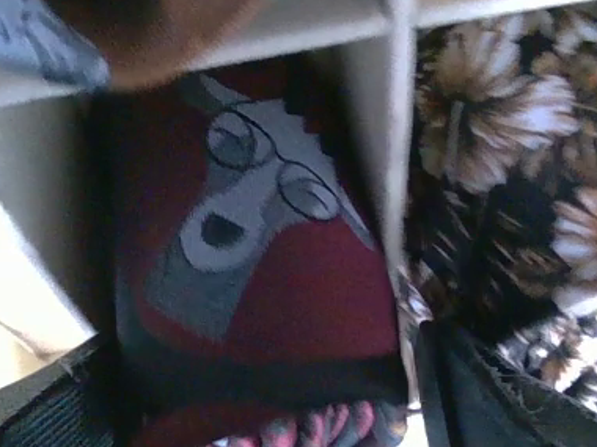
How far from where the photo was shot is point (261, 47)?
8.2 cm

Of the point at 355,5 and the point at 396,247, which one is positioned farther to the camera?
the point at 396,247

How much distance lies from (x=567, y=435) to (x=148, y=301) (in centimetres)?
6.6

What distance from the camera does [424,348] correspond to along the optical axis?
13.2 centimetres

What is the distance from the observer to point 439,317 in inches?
5.02

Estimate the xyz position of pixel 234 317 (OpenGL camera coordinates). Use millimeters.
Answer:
(-10, -15, -109)

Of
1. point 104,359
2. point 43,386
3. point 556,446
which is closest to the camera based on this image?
point 556,446

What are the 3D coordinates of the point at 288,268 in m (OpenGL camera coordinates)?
(-0.002, -0.007, -0.111)

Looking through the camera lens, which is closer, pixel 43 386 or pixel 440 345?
pixel 43 386

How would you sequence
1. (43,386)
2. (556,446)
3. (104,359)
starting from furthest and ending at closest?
(104,359) → (43,386) → (556,446)

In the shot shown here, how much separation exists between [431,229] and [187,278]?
0.143 feet

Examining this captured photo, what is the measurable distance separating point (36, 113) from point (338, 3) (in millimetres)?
57

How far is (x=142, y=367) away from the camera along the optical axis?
11.0cm

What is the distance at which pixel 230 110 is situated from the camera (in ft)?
0.384

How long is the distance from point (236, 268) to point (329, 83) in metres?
0.039

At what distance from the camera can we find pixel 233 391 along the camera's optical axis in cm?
10.7

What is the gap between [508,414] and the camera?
9.2cm

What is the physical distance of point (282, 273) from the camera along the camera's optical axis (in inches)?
4.35

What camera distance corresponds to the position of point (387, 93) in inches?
3.74

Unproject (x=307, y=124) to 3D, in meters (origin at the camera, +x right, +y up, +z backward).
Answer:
(0.002, 0.018, -0.120)
